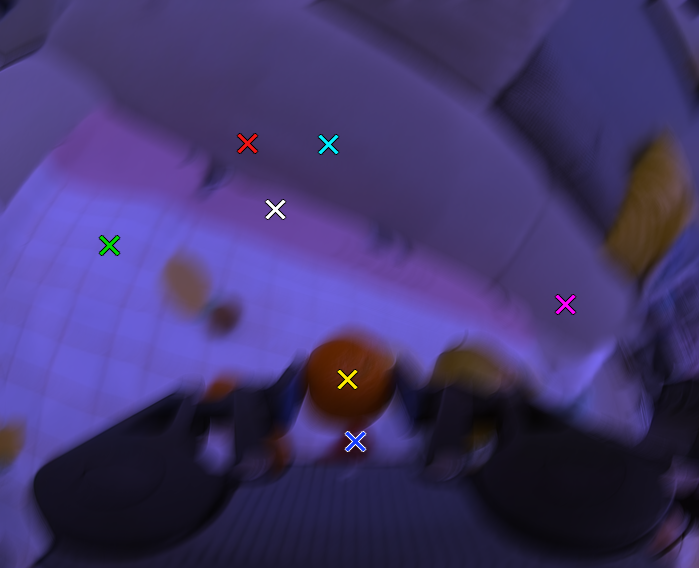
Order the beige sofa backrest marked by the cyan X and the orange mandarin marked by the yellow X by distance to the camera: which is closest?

the orange mandarin

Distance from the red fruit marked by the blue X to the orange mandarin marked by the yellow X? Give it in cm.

15.7 centimeters or so.

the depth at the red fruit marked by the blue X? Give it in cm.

The camera is 25.5 centimeters from the red fruit marked by the blue X.

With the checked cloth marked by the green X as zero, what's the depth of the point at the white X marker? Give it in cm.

by 15.8 centimeters

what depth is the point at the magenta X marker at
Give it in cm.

Depth: 70.9 centimeters.

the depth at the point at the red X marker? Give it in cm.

Depth: 39.9 centimeters.

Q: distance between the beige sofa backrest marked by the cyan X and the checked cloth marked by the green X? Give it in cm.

Approximately 31.2 centimeters.

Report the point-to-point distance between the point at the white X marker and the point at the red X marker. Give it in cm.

Around 10.8 centimeters, point to point.

